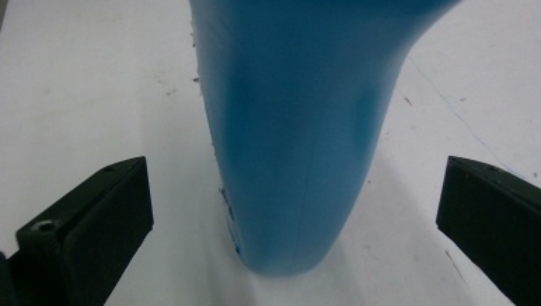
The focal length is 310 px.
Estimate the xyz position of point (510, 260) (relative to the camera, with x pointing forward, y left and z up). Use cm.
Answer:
(7.3, -5.7, -2.5)

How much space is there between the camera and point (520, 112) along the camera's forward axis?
20.5 cm

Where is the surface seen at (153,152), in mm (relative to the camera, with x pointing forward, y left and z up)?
(184, 71, 0)

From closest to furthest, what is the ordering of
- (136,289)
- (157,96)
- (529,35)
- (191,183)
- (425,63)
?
(136,289), (191,183), (157,96), (425,63), (529,35)

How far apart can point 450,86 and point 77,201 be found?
9.25 inches

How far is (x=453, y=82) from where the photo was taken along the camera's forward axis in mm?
219

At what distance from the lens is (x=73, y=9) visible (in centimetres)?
25.9

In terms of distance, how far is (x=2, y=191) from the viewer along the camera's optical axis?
16.8cm

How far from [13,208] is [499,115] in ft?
0.988

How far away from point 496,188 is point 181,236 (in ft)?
0.442

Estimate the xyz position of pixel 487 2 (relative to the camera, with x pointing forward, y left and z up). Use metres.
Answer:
(0.274, -0.195, 0.136)

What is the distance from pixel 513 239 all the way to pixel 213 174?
0.453ft

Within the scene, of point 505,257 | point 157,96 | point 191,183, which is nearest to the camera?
point 505,257

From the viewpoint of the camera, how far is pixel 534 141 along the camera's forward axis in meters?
0.193

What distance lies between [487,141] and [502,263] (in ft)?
0.479

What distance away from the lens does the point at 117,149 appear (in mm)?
184

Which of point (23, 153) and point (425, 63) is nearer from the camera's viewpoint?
point (23, 153)

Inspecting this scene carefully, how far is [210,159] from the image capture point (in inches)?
7.17

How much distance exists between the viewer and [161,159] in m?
0.181

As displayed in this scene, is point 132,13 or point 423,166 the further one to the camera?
point 132,13

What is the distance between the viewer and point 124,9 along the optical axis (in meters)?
0.260

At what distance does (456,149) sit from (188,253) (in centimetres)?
16.8

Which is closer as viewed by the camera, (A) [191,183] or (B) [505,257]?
(B) [505,257]
